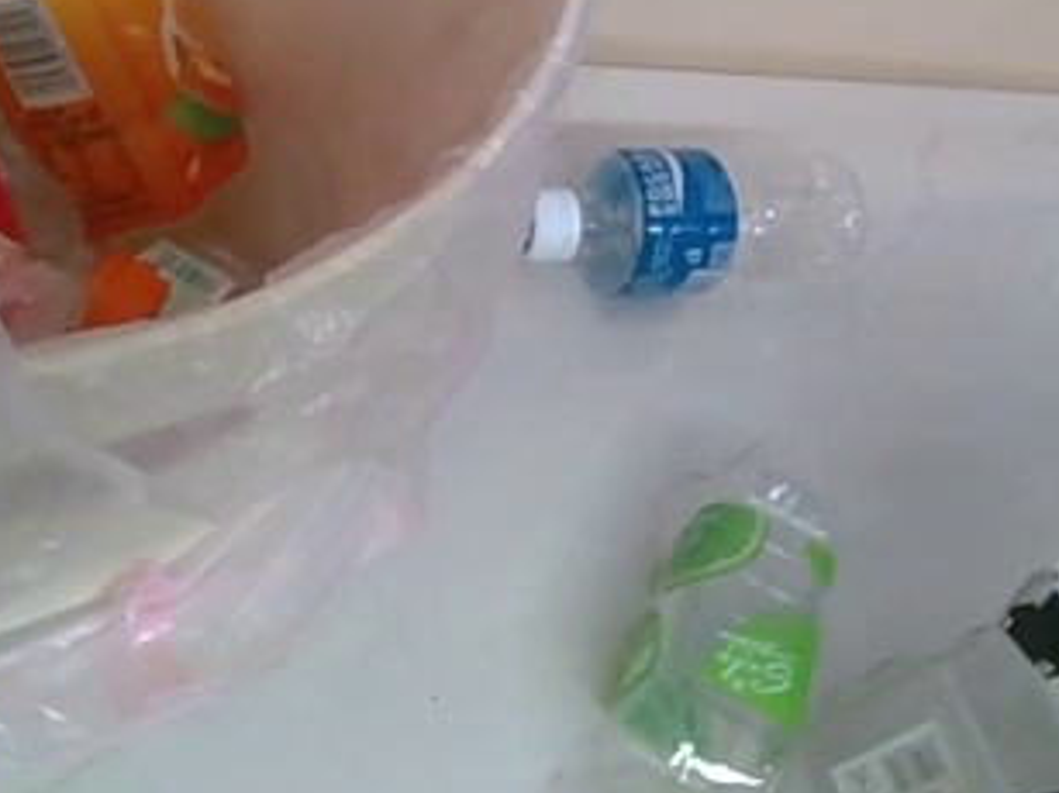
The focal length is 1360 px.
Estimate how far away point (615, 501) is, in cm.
54.2
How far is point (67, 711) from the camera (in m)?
0.241
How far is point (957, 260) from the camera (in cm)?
71.6
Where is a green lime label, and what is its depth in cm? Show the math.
Position in the image: (729, 536)
Edge pixels: (671, 554), (766, 523)
Size in the image = sqrt((766 - 671)^2 + (554 - 523)^2) = 100 px
True size ≈ 3.6 cm
Distance from the camera = focal length * true size / size in the image = 1360 * 3.6 / 100 = 49.0 cm
